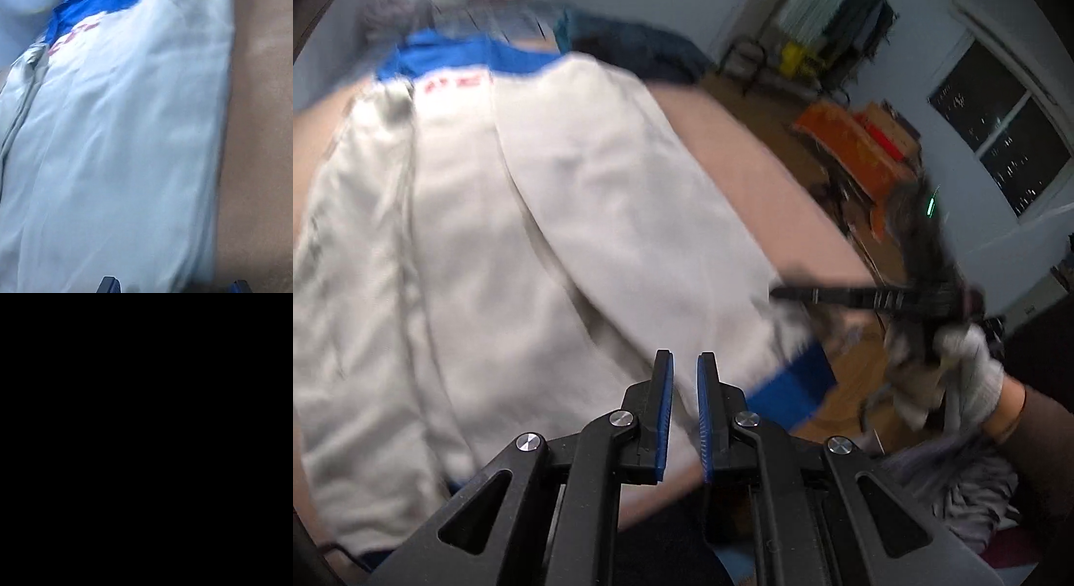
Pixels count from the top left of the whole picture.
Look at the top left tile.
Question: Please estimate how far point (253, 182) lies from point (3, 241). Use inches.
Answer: 9.9

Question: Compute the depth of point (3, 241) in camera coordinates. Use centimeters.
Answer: 25.6

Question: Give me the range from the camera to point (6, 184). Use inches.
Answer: 12.6

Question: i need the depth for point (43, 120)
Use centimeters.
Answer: 35.4

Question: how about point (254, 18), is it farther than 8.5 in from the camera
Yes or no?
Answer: yes

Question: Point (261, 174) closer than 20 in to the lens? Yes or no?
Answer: yes

